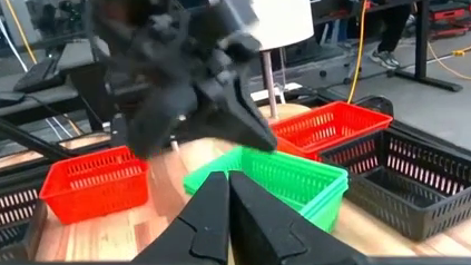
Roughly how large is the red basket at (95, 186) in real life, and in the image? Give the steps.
Physical size ≈ 14.6 cm
Edges: (41, 198), (147, 171)
Size in pixels = √((147 − 41)² + (198 − 171)²) = 109 px
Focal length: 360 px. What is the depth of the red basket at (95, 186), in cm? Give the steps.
Distance = focal length × physical size ÷ size in pixels = 360 × 14.6 ÷ 109 = 48.2 cm
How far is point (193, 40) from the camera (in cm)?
28.1
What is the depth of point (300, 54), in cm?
345.3
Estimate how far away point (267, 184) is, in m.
0.444
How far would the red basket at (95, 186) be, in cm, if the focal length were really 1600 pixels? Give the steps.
Distance = focal length × physical size ÷ size in pixels = 1600 × 14.6 ÷ 109 = 214.3 cm
